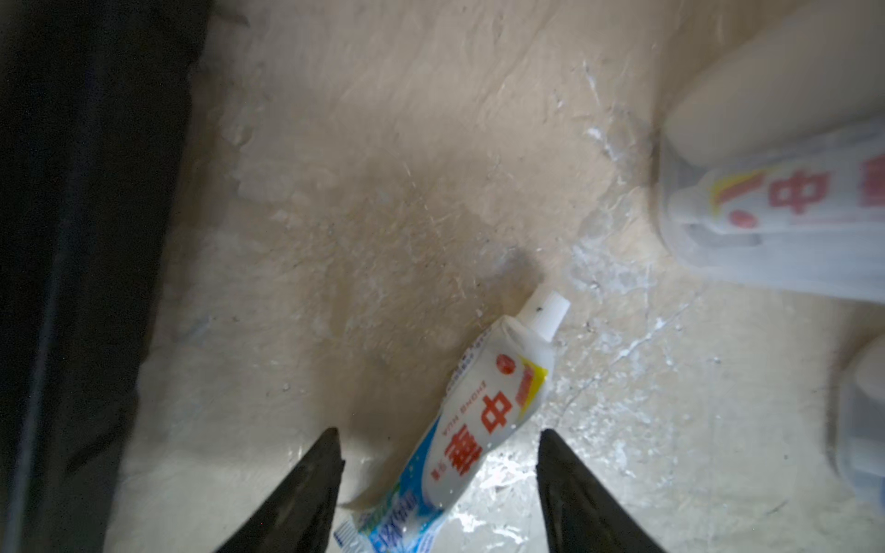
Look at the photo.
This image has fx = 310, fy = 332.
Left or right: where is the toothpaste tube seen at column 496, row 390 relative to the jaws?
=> right
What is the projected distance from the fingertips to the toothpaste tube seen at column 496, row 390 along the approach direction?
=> approx. 7 mm
